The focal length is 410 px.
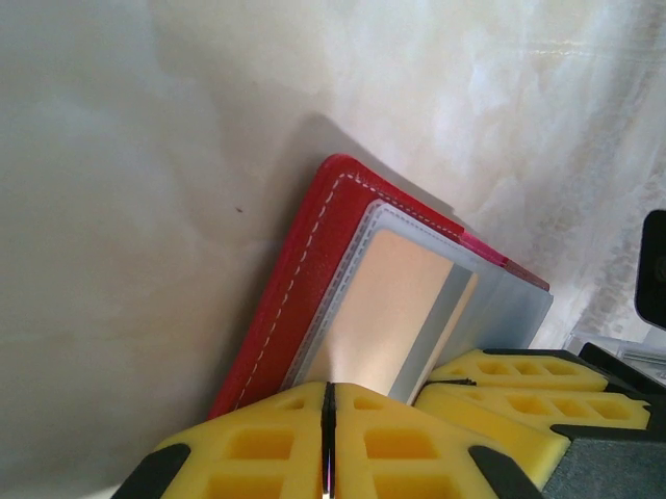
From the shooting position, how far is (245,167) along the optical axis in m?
0.07

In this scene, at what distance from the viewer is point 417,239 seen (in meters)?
0.10

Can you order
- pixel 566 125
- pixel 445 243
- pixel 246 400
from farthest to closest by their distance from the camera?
pixel 566 125, pixel 445 243, pixel 246 400

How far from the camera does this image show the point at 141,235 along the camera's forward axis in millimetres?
62

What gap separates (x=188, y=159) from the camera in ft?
0.20

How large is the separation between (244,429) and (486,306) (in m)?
0.10

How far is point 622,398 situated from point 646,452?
0.03m

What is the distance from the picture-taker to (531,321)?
19.4cm

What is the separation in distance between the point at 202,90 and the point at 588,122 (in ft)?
0.50

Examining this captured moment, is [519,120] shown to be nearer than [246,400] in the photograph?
No

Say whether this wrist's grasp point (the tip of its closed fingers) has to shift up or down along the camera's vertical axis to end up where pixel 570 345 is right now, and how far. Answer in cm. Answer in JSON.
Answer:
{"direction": "down", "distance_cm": 2.9}

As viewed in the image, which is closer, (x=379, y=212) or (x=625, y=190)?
(x=379, y=212)

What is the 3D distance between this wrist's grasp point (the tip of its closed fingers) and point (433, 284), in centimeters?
4.0

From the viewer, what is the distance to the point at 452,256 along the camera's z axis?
10.8cm

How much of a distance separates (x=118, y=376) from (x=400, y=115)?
0.07m

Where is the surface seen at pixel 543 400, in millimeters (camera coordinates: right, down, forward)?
(64, 43, 119)

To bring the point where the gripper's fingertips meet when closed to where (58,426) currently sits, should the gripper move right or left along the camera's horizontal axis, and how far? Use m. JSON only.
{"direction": "left", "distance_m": 0.044}

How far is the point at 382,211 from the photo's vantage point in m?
0.08

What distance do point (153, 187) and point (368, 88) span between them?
4.4 centimetres

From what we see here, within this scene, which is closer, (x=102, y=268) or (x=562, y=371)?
(x=102, y=268)

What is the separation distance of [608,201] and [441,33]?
0.578 ft

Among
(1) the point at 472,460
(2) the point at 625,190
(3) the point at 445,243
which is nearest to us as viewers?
(1) the point at 472,460

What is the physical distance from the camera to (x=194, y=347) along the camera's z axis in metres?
0.08

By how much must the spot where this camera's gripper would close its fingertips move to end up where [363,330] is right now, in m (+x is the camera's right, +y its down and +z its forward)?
(0.008, -0.016, 0.002)

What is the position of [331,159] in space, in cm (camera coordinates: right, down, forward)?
(0.1, -1.8, 7.7)

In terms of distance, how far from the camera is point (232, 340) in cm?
8.2

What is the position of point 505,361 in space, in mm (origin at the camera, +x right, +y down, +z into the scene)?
(64, 38, 145)
